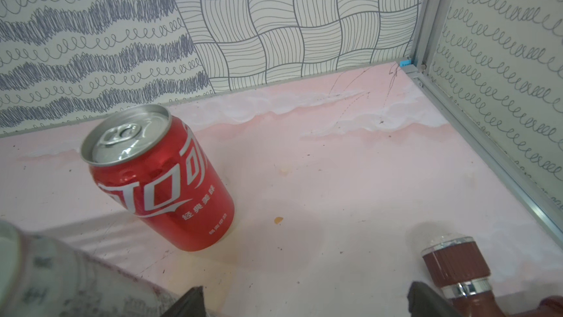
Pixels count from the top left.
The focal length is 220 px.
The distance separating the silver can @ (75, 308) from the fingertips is 3.0 in.
